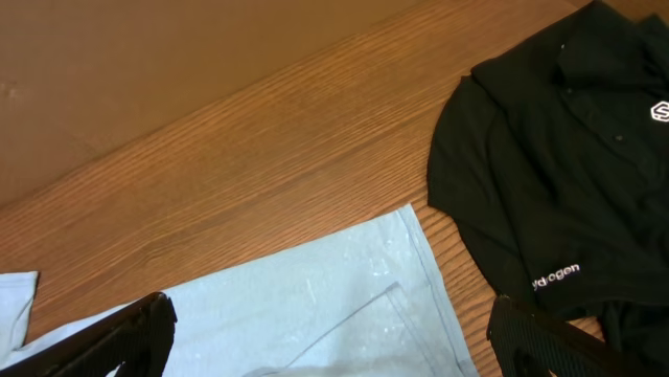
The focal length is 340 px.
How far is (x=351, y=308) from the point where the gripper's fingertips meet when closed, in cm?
25.4

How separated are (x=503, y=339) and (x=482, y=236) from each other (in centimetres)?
27.8

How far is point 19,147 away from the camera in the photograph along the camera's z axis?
0.384 metres

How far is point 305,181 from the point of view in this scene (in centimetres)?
40.1

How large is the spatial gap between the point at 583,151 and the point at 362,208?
0.250m

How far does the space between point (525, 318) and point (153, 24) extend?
40.9 centimetres

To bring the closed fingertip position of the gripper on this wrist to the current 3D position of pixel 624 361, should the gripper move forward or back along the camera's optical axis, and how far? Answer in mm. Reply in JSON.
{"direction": "back", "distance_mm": 37}

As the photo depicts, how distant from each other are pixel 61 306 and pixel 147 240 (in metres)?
0.110

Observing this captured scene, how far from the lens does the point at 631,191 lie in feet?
1.125

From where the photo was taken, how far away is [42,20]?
0.302 meters

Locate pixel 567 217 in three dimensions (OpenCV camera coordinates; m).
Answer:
(0.227, 0.029, 0.324)

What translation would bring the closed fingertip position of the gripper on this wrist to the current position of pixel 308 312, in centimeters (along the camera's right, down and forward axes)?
(-2.2, 8.9, 24.2)

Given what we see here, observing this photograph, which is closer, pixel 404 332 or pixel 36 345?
pixel 404 332

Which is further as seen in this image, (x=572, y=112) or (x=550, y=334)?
(x=572, y=112)

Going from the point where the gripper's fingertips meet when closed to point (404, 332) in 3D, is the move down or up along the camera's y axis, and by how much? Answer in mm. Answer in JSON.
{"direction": "down", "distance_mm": 102}

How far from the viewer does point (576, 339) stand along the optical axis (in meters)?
0.066

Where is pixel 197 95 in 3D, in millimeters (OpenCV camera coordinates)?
(-179, -121, 449)

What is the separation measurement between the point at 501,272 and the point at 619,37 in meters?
0.316

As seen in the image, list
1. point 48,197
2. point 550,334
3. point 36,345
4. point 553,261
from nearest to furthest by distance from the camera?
point 550,334
point 553,261
point 36,345
point 48,197

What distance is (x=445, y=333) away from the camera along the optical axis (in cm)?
31.5

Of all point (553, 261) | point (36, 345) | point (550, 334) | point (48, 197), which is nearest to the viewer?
point (550, 334)

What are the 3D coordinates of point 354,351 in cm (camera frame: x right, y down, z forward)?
(2.2, 15.4, 31.7)

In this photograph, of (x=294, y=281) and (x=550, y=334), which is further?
(x=294, y=281)

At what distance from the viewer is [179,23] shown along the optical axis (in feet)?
1.192

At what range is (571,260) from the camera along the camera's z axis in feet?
1.006

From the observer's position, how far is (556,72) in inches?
16.00

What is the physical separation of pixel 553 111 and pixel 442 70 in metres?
0.142
